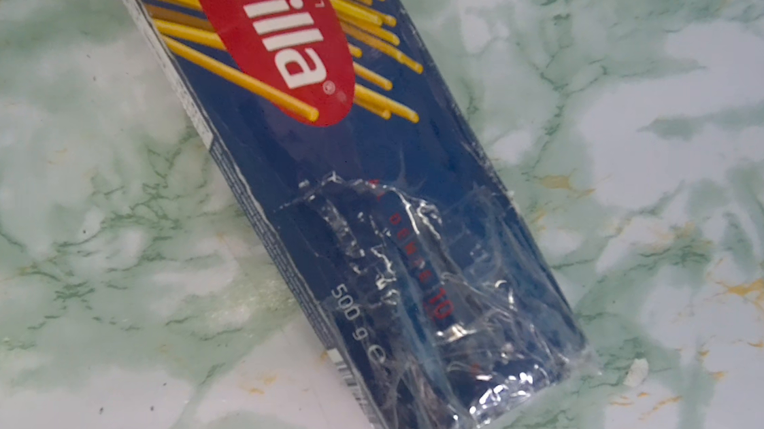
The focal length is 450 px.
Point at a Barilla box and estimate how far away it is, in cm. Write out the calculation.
Position in the image: (273, 20)
Opposite edges: (218, 166), (425, 49)
Size in pixels = √((425 − 218)² + (166 − 49)²) = 238 px
True size ≈ 6.9 cm
Depth = focal length × true size / size in pixels = 450 × 6.9 / 238 = 13.0 cm
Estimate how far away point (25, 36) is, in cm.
16.6
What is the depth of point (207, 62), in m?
0.127
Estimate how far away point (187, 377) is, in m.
0.161
